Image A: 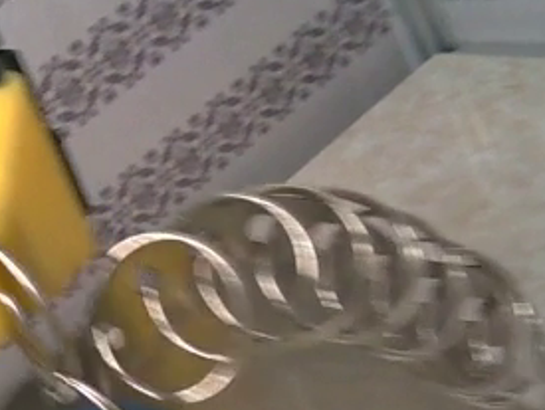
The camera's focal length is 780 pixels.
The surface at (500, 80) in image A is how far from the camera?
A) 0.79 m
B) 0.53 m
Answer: A
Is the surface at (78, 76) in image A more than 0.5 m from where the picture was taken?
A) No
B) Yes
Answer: B
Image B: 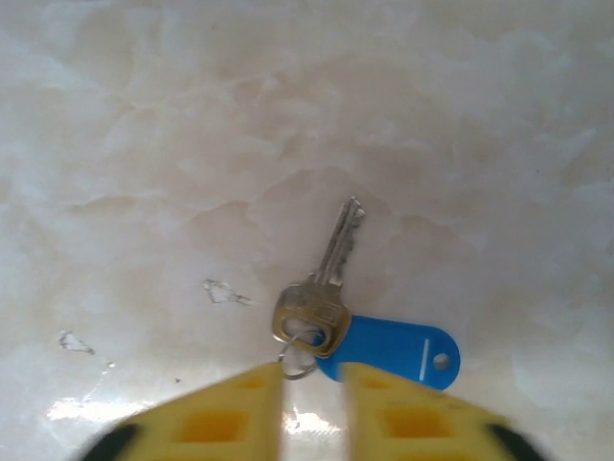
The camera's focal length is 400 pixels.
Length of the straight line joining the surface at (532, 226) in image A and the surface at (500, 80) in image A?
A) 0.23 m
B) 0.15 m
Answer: A
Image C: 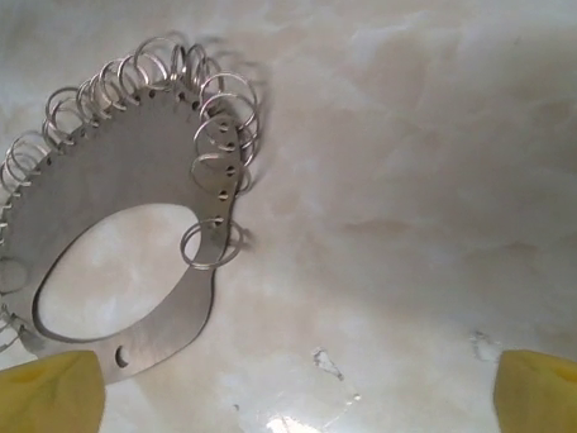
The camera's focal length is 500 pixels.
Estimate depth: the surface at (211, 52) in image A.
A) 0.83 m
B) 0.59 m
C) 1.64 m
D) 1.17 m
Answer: A
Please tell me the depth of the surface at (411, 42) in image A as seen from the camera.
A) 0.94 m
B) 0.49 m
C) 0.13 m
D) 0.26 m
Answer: A
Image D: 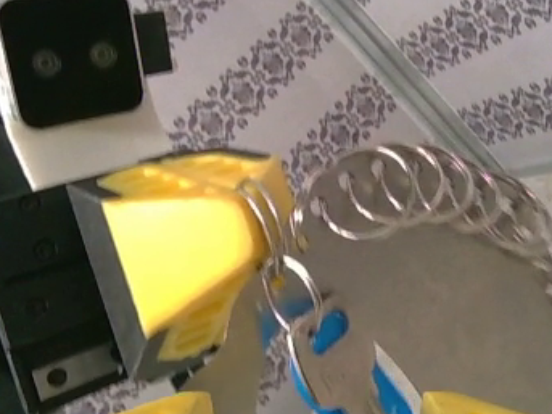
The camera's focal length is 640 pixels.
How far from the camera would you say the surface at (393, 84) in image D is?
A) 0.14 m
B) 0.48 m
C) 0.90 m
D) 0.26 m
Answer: C
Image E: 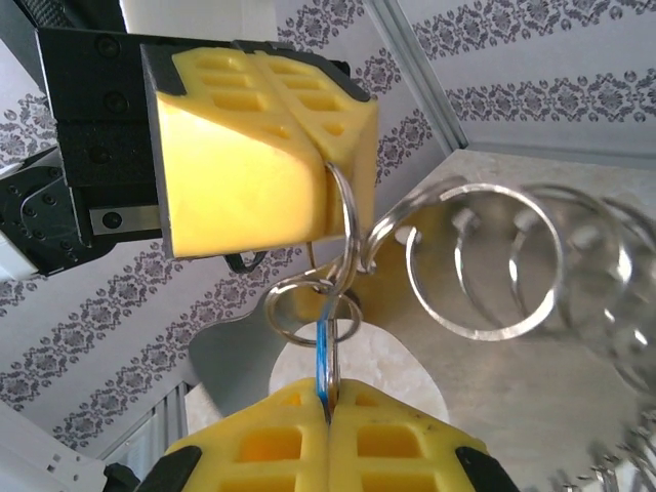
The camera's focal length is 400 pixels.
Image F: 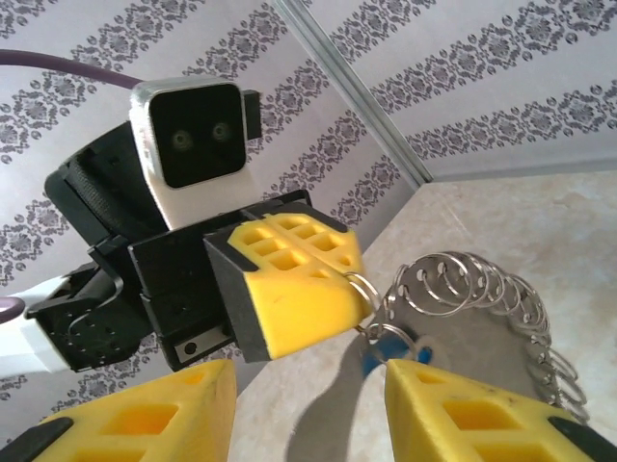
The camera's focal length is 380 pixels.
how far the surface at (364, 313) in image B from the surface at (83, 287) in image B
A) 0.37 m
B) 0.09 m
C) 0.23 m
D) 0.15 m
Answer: B
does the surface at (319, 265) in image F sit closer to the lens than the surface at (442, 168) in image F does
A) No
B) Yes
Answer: B
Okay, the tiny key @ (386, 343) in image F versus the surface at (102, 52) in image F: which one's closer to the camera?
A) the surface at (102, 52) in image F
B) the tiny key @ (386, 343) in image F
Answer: B
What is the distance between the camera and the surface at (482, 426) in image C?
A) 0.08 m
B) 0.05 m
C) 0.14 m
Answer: C
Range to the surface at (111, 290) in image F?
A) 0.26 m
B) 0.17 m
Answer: A
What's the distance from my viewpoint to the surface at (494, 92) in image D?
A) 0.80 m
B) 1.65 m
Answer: A
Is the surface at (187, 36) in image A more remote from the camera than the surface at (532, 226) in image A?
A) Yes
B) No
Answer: A
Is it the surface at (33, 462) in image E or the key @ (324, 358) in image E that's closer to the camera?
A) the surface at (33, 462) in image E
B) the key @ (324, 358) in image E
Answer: B
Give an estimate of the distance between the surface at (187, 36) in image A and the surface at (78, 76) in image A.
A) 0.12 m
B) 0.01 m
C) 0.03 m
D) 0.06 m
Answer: A
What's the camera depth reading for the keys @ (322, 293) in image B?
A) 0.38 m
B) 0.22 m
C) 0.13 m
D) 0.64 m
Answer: C
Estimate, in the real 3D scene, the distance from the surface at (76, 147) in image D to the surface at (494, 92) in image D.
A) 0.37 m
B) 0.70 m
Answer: B
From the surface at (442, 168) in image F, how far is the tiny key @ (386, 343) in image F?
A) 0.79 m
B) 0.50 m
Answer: A
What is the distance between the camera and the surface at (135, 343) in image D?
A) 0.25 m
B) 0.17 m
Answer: B
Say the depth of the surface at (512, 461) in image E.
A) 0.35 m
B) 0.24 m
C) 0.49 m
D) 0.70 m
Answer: A
